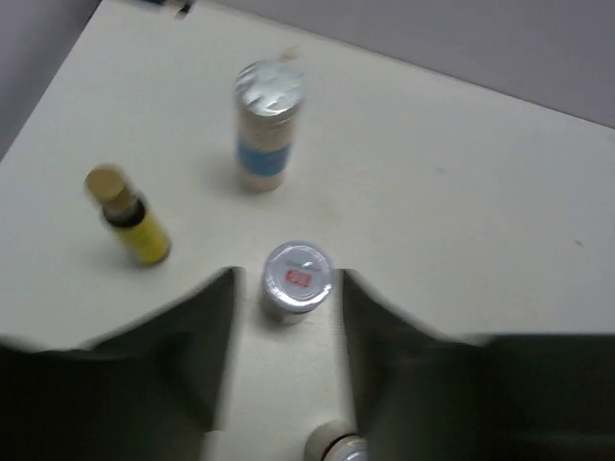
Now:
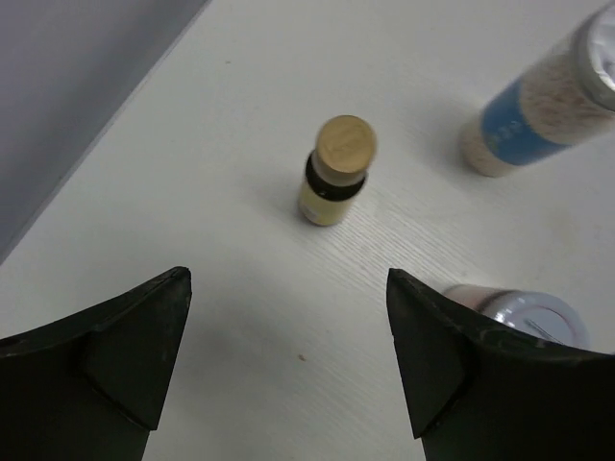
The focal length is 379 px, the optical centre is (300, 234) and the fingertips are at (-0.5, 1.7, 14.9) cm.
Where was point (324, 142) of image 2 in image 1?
[92, 186]
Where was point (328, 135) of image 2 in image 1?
[91, 181]
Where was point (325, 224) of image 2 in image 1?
[154, 260]
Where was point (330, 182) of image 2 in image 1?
[117, 214]
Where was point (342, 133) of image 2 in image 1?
[97, 175]
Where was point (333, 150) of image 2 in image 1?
[98, 187]
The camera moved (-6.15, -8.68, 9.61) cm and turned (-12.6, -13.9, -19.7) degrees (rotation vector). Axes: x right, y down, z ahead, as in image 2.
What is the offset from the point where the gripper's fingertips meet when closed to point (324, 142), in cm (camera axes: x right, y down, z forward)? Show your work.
Match in image 1: (92, 186)
Lens distortion: small
Without the rotation = (92, 186) rotated by (12.6, 13.9, 19.7) degrees = (229, 55)
Parallax in x = 229 - 324 = -95 px
Pixels from centre = 229 - 300 = -71 px
Depth = (focal length × move right - pixels from centre × move ahead) / parallax = (379 × (-6.15) - (-71) × 9.61) / (-95) = (-2330.85 - (-682.31)) / (-95) = -1648.54 / (-95) = 17.4 cm
Right of the camera = (x - centre x) × depth / focal length = (324 - 300) × 17.4 / 379 = 1.1 cm
Down from the camera = (y - centre y) × depth / focal length = (142 - 234) × 17.4 / 379 = -4.2 cm
Offset = (right, down, depth) - fingertips = (1.1, -4.2, 17.4) - (-0.5, 1.7, 14.9) = (1.6, -5.9, 2.5) cm
Between the fingers? no
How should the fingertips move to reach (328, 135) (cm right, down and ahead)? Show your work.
Match in image 1: (91, 181)
Lens distortion: small
Without the rotation = (91, 181) rotated by (12.6, 13.9, 19.7) degrees = (229, 50)
Parallax in x = 229 - 328 = -99 px
Pixels from centre = 229 - 300 = -71 px
Depth = (focal length × move right - pixels from centre × move ahead) / parallax = (379 × (-6.15) - (-71) × 9.61) / (-99) = (-2330.85 - (-682.31)) / (-99) = -1648.54 / (-99) = 16.7 cm
Right of the camera = (x - centre x) × depth / focal length = (328 - 300) × 16.7 / 379 = 1.2 cm
Down from the camera = (y - centre y) × depth / focal length = (135 - 234) × 16.7 / 379 = -4.4 cm
Offset = (right, down, depth) - fingertips = (1.2, -4.4, 16.7) - (-0.5, 1.7, 14.9) = (1.7, -6.1, 1.8) cm
Between the fingers? no
